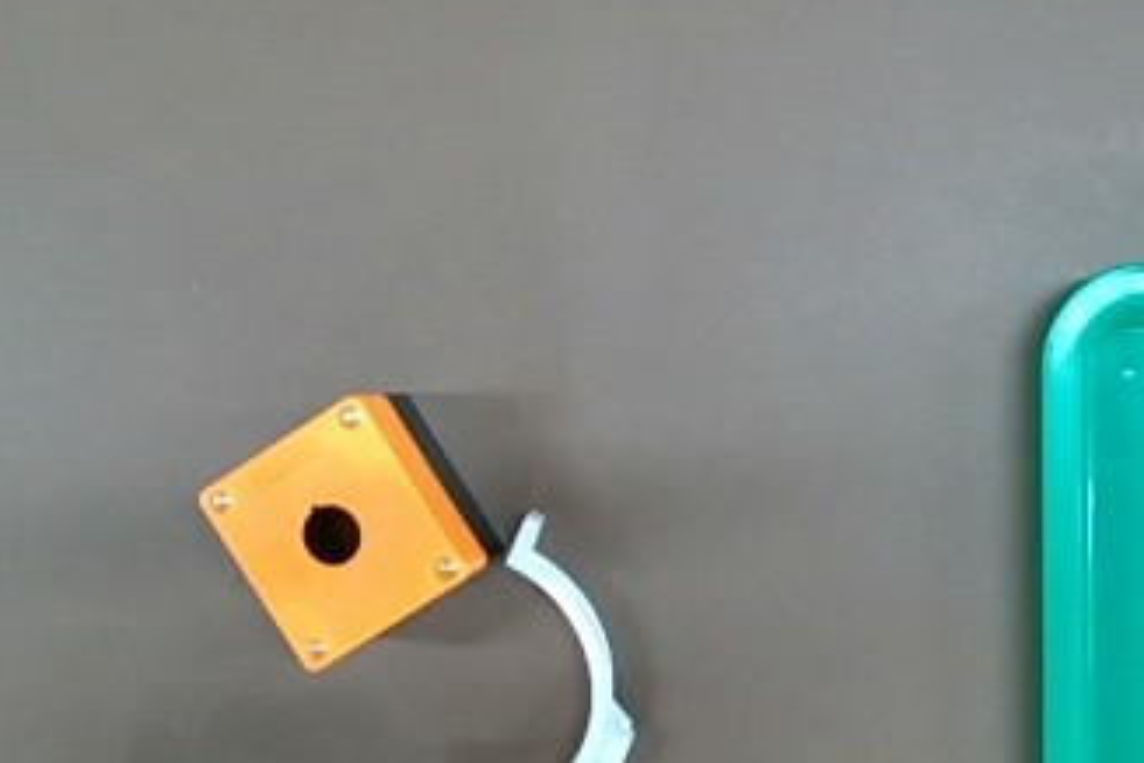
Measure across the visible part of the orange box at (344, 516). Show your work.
Physical size: about 7.8 cm
Edges: (290, 432), (408, 614)
Size in pixels = sqrt((408 - 290)^2 + (614 - 432)^2) = 217 px
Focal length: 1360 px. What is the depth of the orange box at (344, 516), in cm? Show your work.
Distance = focal length * physical size / size in pixels = 1360 * 7.8 / 217 = 48.9 cm
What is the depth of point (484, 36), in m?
0.525
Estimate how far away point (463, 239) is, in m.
0.535
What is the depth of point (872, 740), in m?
0.549
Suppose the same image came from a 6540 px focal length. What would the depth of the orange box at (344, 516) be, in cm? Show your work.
Distance = focal length * physical size / size in pixels = 6540 * 7.8 / 217 = 235.1 cm
